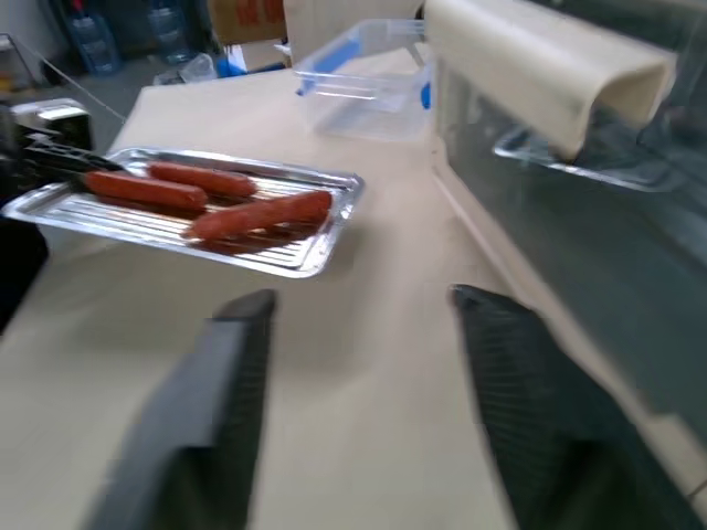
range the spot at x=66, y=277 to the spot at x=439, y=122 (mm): 310
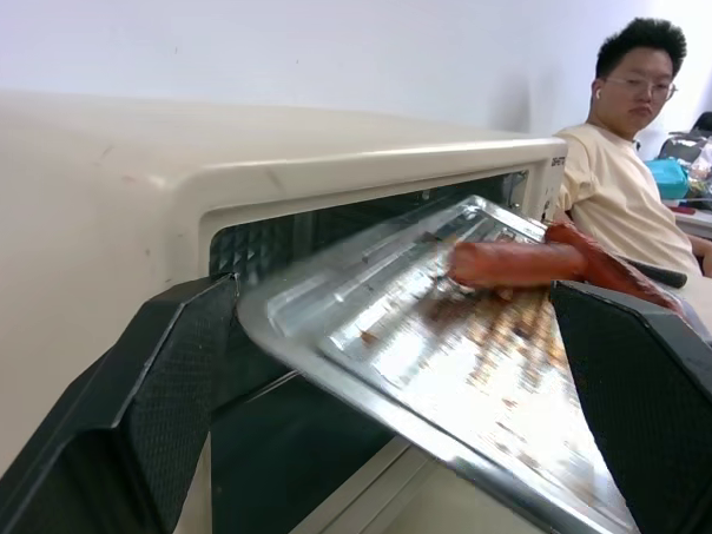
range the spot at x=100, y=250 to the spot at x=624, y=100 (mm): 1223
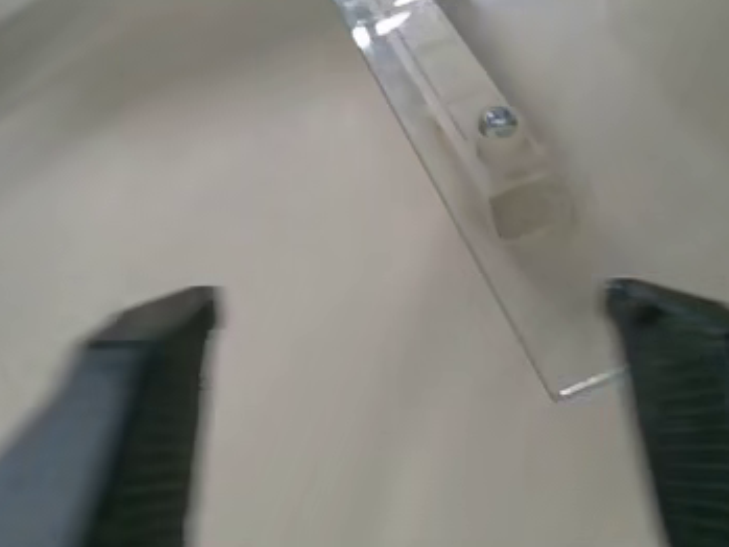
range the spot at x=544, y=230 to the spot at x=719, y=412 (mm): 131
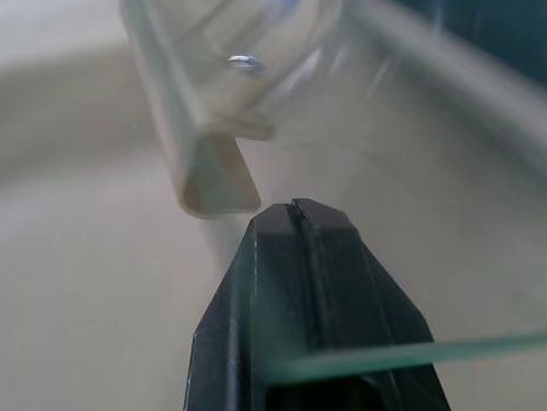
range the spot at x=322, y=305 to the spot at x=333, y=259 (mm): 8
